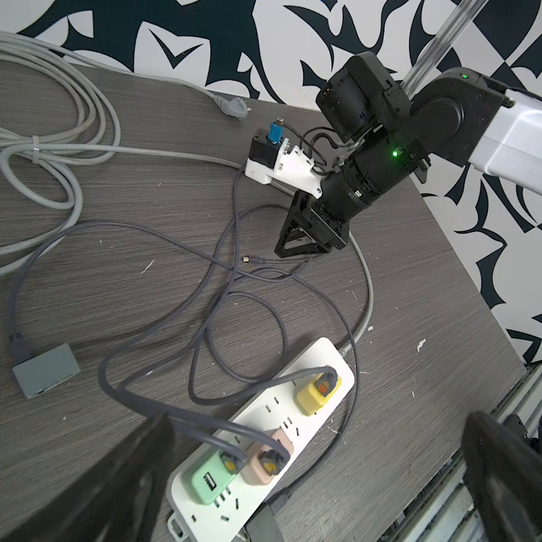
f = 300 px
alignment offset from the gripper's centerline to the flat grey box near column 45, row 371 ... 23 centimeters to the left; 11 centimeters down.
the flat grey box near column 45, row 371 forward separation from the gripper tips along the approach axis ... 13 centimeters.
